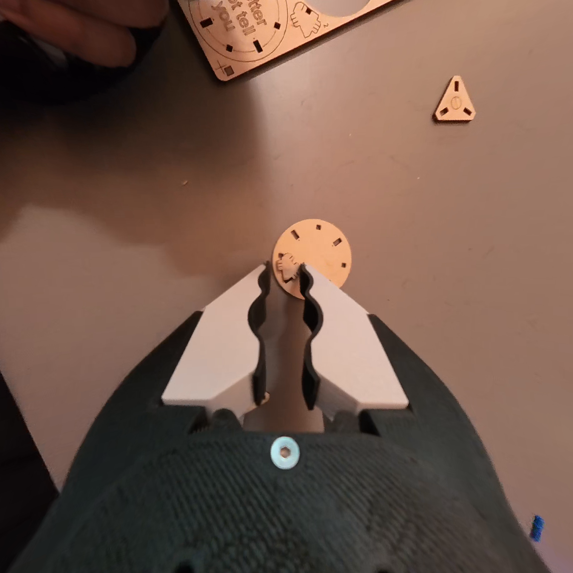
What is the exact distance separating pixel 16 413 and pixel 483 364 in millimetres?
323

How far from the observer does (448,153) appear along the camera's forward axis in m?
0.166

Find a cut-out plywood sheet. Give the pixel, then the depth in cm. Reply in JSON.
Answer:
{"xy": [263, 37], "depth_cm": 13.6}

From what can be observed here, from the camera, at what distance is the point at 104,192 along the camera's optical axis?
0.137m

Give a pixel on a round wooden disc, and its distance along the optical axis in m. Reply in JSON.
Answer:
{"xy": [322, 251], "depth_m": 0.159}

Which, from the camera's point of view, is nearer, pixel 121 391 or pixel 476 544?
pixel 476 544

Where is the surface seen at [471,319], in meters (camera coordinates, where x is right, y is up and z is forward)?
(0.143, -0.025, 0.186)

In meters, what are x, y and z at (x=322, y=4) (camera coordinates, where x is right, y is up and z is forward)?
(0.021, 0.165, 0.141)

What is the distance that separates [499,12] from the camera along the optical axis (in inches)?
6.22

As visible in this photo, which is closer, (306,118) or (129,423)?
(129,423)

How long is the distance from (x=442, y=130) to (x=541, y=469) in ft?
0.999

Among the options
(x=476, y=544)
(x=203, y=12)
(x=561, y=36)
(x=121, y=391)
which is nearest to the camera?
(x=476, y=544)

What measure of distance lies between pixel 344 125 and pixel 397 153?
0.133 feet

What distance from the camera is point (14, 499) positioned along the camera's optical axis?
14.3 cm

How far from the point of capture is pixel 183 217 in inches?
5.72

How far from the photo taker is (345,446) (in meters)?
0.051

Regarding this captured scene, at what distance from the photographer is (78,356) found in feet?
0.478

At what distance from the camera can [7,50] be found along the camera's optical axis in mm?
85

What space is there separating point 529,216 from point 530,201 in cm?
1.1
